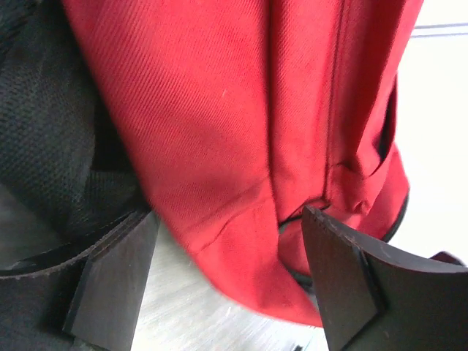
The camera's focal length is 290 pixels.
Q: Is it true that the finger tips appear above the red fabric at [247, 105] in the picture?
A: No.
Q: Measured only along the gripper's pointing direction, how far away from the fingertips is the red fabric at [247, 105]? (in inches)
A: Along the tool axis, the red fabric at [247, 105] sits beyond the tool tip by 1.0 in.
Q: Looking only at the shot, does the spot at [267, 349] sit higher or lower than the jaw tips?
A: In the shot, the spot at [267, 349] appears lower than the jaw tips.
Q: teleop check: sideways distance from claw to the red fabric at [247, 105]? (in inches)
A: The horizontal offset in the image from the tool tip to the red fabric at [247, 105] is 0.4 in to the right.
